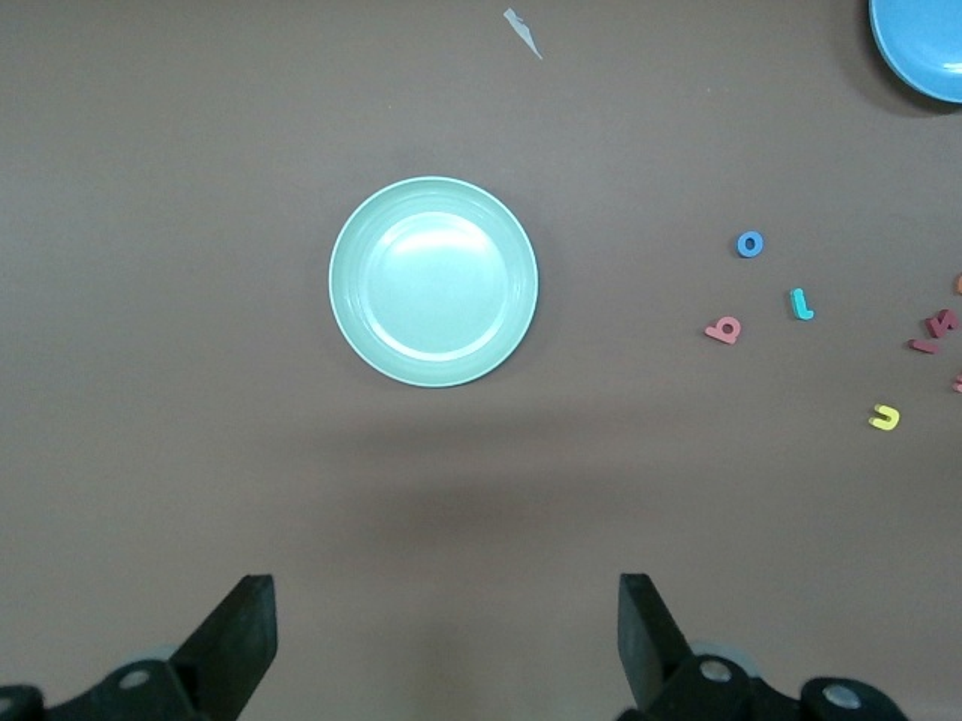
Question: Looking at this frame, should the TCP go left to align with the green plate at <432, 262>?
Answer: yes

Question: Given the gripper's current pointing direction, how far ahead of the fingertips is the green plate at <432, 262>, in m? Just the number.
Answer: 0.417

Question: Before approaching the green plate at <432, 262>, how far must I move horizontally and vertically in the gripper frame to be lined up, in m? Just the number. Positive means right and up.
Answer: (-0.043, 0.129)

